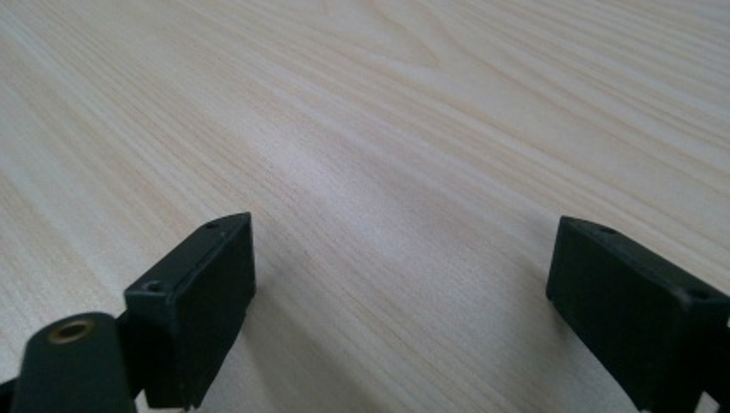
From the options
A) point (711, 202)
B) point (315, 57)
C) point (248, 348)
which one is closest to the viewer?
point (248, 348)

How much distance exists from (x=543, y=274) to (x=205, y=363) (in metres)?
0.089

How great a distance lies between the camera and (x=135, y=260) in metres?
0.107

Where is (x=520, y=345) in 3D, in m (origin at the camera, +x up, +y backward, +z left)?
(-0.036, -0.096, -0.040)

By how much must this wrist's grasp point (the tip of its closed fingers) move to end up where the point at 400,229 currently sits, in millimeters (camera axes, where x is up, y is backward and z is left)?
(0, 0, -2)

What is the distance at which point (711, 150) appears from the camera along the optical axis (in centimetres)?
12.6

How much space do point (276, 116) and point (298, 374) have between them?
0.086m

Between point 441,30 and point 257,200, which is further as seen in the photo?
point 441,30

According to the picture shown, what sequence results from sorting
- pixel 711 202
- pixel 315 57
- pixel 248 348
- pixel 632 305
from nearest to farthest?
pixel 632 305
pixel 248 348
pixel 711 202
pixel 315 57

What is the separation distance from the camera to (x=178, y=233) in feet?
0.365

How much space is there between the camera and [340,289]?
0.339 feet

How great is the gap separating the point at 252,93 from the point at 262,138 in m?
0.022

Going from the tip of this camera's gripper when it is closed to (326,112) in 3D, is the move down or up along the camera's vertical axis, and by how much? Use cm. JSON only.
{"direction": "up", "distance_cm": 4.0}

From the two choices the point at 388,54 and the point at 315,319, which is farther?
the point at 388,54

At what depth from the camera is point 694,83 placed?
0.463 ft

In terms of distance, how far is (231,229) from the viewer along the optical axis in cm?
7.8

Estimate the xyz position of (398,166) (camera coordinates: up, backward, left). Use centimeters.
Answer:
(1.3, -12.3, -1.1)

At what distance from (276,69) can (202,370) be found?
0.114 metres

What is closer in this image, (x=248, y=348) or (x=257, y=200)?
(x=248, y=348)

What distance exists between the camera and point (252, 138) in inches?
5.06

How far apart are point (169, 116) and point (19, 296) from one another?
70 millimetres

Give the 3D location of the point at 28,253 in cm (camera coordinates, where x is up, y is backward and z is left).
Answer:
(-1.4, -10.8, 9.7)

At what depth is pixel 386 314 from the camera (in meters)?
0.100

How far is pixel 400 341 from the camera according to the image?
0.097 m

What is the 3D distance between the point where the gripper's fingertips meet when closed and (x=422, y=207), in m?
0.012

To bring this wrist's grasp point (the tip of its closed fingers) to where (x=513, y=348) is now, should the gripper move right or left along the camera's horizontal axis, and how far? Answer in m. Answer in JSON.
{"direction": "right", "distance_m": 0.030}

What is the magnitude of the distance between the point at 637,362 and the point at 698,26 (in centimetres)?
16.6
